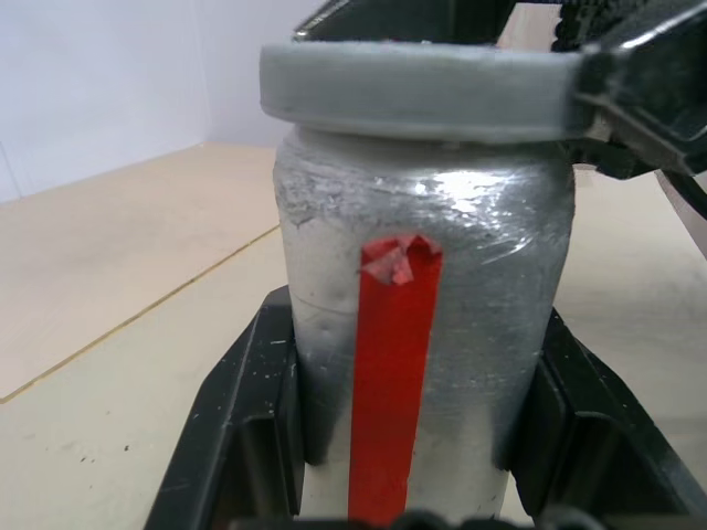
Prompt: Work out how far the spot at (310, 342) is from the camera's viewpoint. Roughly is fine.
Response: The depth is 7 cm.

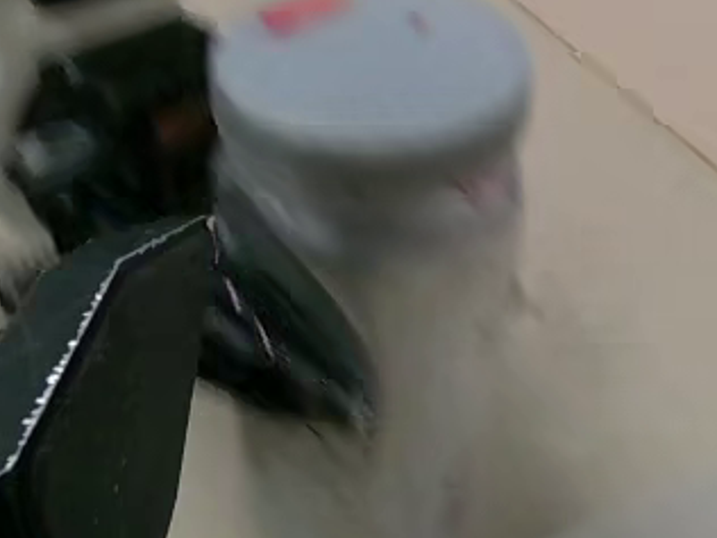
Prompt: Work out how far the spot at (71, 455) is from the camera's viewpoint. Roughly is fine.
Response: The depth is 7 cm.

